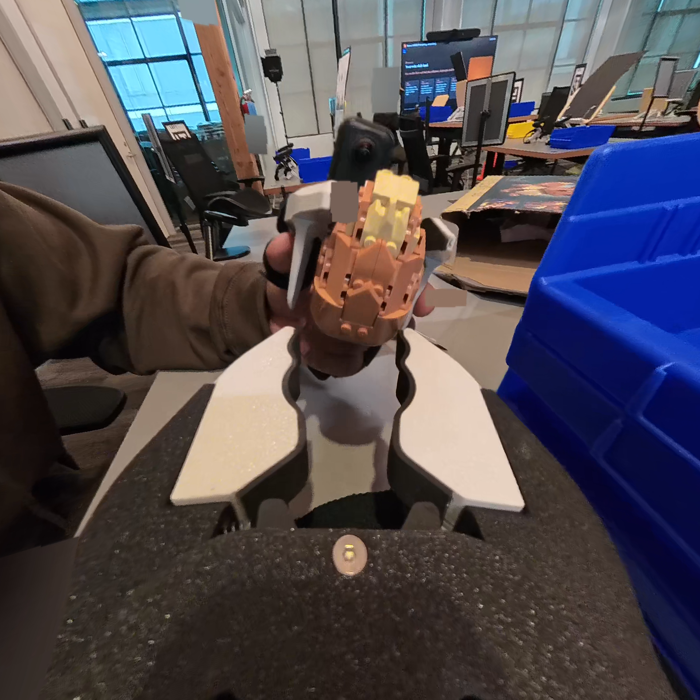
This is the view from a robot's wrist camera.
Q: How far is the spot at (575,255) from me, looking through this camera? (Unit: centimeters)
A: 13.5 cm.
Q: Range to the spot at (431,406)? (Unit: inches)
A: Somewhere near 3.4 in.
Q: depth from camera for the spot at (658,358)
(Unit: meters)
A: Roughly 0.096 m.
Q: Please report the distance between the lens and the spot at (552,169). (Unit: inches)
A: The spot at (552,169) sits about 110.1 in away.
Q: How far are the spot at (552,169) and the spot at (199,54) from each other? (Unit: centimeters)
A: About 537.2 cm apart.
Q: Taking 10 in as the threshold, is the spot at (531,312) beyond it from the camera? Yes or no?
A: no
